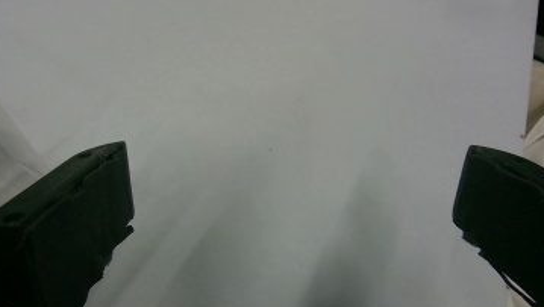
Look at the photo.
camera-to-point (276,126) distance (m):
0.160
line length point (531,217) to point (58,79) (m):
0.189
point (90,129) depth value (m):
0.145
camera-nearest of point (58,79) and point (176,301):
point (176,301)
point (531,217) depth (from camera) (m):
0.070
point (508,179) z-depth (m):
0.074
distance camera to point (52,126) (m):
0.143
